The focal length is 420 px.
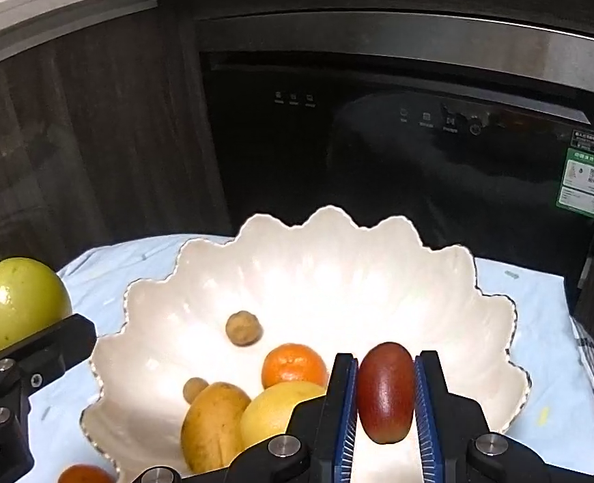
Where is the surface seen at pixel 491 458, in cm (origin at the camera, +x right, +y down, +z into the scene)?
(3.4, 4.0, 6.4)

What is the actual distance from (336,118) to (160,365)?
34.8 centimetres

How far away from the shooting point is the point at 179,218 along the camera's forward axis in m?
0.75

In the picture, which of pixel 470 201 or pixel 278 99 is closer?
pixel 470 201

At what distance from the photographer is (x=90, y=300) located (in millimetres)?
410

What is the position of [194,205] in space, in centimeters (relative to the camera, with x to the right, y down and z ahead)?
(-19.1, -6.5, 76.7)

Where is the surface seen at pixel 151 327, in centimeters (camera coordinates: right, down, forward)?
(-11.6, 6.5, 31.2)

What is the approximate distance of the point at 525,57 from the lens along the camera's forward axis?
31.1cm

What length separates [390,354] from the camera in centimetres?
10.8

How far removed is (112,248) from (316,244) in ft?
0.91

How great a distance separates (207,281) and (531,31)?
1.159ft

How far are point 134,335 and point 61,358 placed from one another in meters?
0.17

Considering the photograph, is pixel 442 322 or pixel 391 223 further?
pixel 391 223

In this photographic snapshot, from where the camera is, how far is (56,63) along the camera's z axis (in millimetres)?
481

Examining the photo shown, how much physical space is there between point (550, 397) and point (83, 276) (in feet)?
1.56

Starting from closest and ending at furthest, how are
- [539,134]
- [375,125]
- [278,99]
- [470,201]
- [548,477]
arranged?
[548,477]
[539,134]
[470,201]
[375,125]
[278,99]

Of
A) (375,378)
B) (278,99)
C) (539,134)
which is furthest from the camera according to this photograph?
(278,99)

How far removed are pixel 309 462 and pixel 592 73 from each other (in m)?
0.37

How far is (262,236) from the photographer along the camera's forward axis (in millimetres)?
361

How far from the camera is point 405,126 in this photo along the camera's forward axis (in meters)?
0.44

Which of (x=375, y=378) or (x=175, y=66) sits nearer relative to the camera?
(x=375, y=378)

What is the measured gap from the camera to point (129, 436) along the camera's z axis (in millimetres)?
234

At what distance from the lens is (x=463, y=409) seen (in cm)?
8.3
